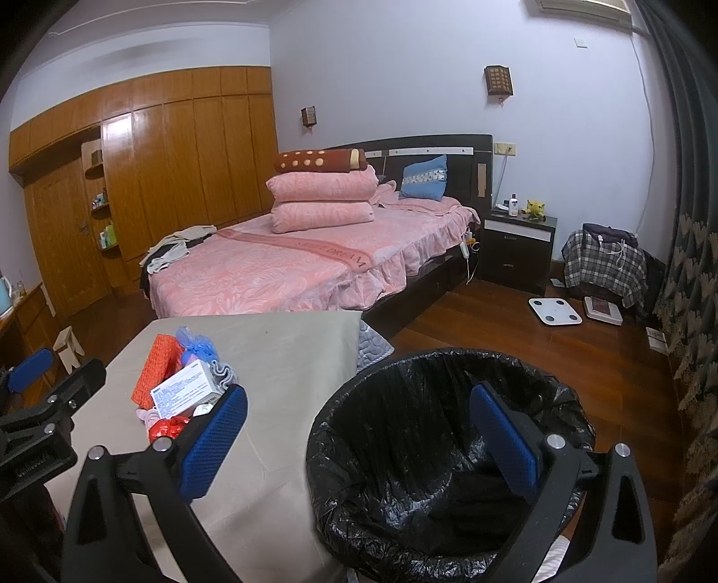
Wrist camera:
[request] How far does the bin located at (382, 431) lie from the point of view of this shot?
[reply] 369 millimeters
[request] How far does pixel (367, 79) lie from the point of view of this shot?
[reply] 2007 millimeters
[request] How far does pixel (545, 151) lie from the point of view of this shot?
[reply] 1373 millimeters
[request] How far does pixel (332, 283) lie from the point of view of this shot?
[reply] 976 millimeters
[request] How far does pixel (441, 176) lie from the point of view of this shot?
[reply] 1780 millimeters
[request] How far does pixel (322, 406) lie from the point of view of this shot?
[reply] 363 millimeters
